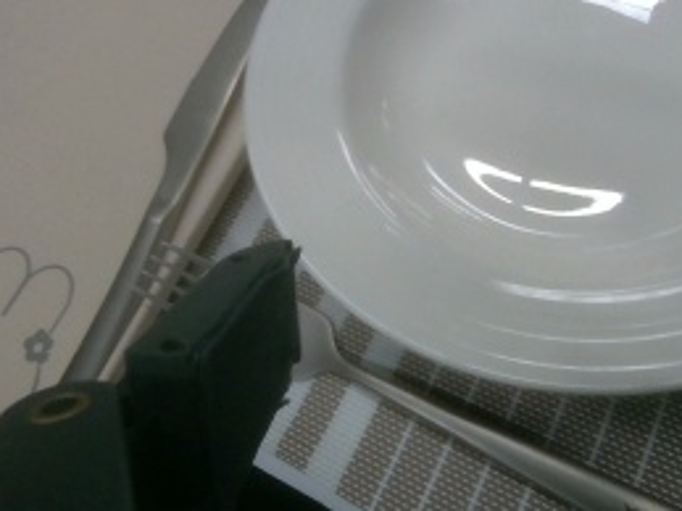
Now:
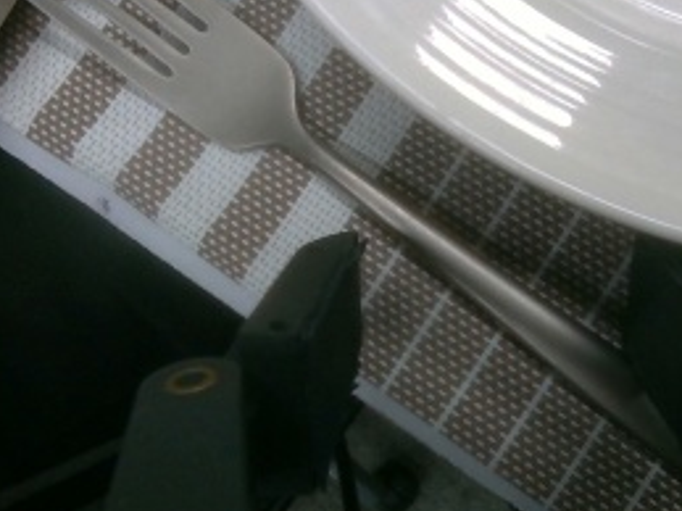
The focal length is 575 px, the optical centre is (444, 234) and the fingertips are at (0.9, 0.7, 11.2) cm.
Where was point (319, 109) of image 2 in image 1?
[347, 344]
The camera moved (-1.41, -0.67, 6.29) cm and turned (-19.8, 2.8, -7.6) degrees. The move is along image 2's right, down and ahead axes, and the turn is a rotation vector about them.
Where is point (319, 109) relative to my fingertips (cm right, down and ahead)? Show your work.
Match in image 1: (347, 344)
Lens distortion: small, but the point shifts too little to triangulate reliably
Estimated depth ~ 11.8 cm
Right of the camera = (x - centre x) * depth / focal length = (319 - 444) * 11.8 / 575 = -2.6 cm
Down from the camera = (y - centre y) * depth / focal length = (109 - 234) * 11.8 / 575 = -2.6 cm
Offset = (right, down, depth) - fingertips = (-2.6, -2.6, 11.8) - (0.9, 0.7, 11.2) = (-3.5, -3.3, 0.6) cm
Is that point where the fingertips would close? no
